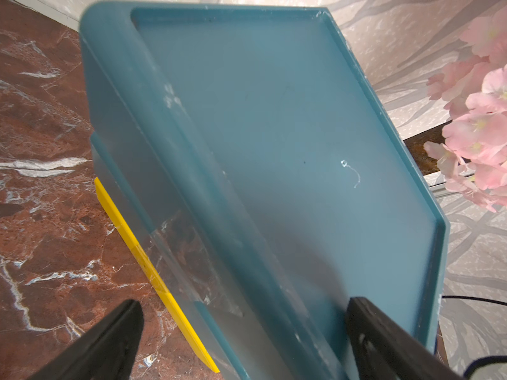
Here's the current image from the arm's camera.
Can you tell me the distance from the gripper's fingers to the drawer chest at 285,131? Answer in centimetres. A rough figure will do. Digits only. 8
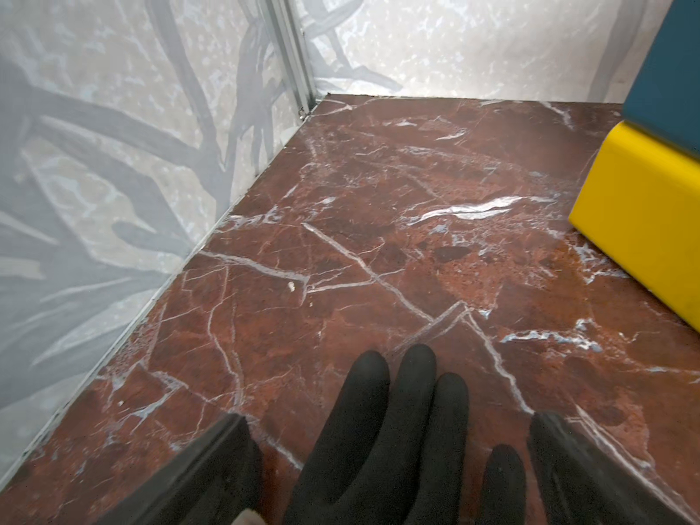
Can you tell me the distance from the gripper's fingers to the black glove at 405,409? Answer in centimetres. A rough figure will do. Digits only. 5
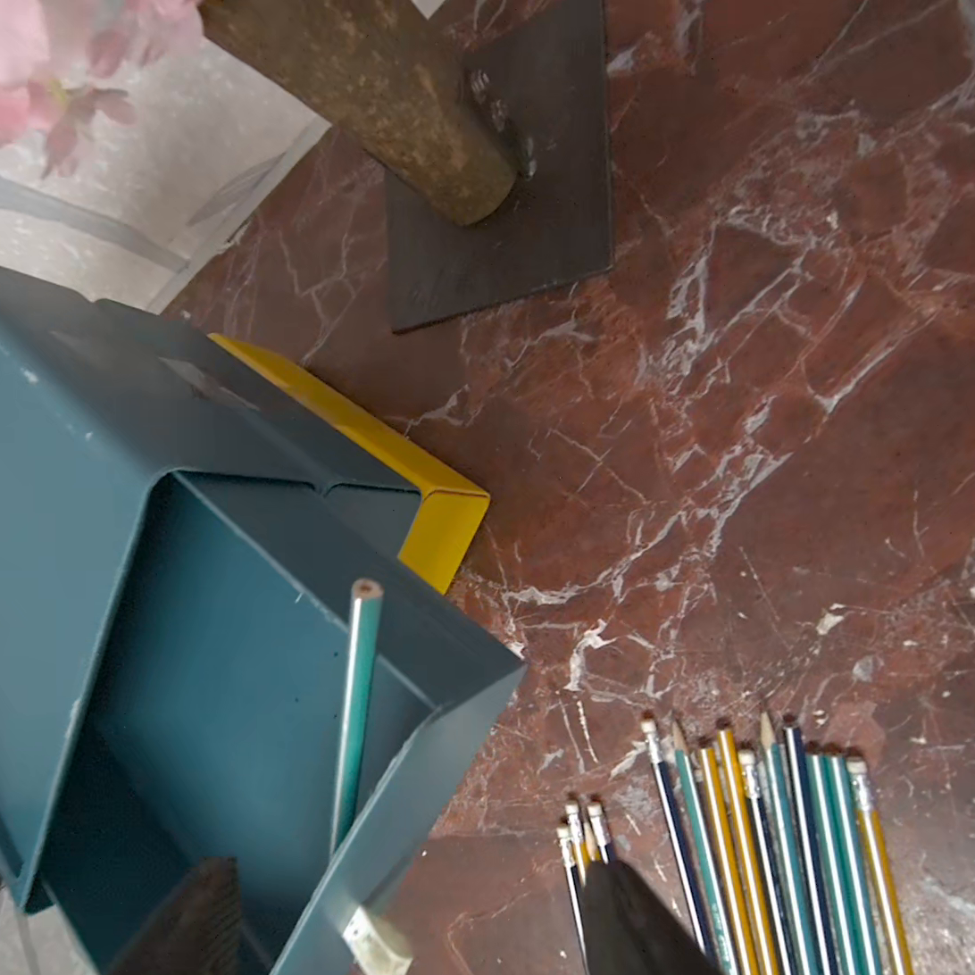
Can you tell me the distance from the gripper's fingers to the teal pencil at 355,713? Answer in centimetres. A rough figure will do. Digits only. 5
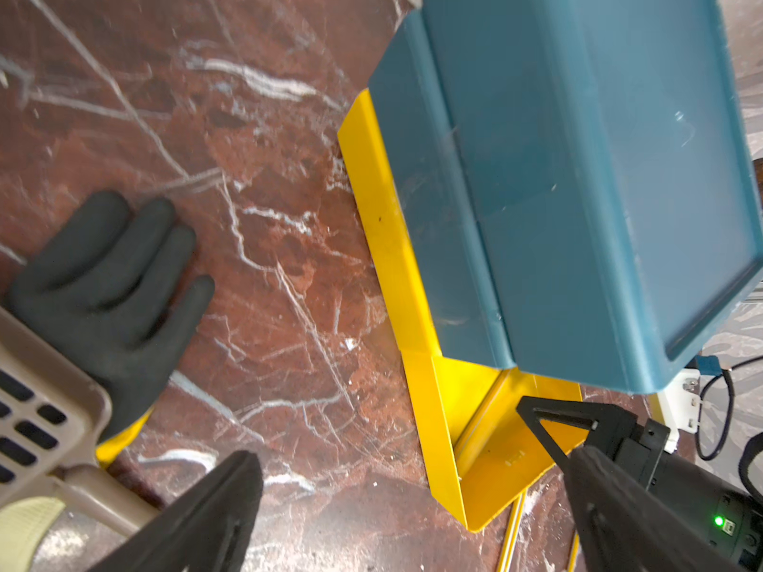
Can you tell me the distance from the gripper's fingers to the black glove? Answer in centimetres. A rough figure will do. Digits only. 22
